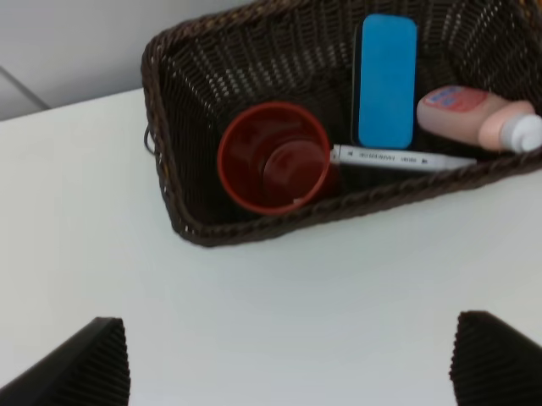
Robot, is the cup at (273, 156) under 200 millimetres from your finger tips? -> no
